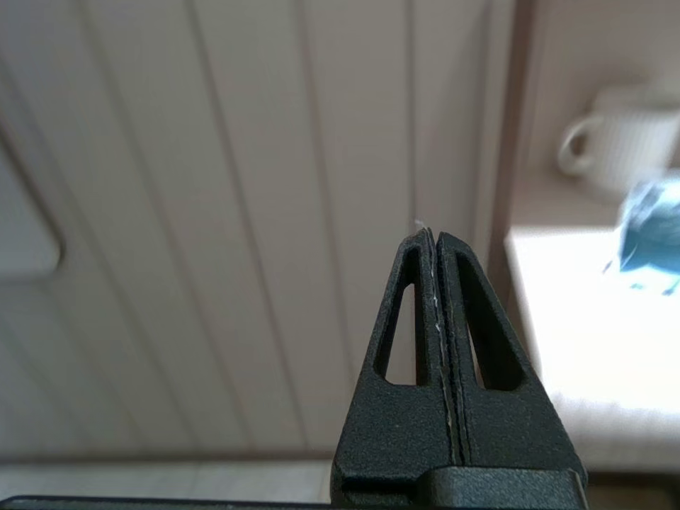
Planning a pinch grasp on the ribbed white mug: how wide is it? Reply in plain English. The ribbed white mug: about 0.107 m.
Need depth of the ribbed white mug from the camera. Reply in plain English. Approximately 0.469 m.
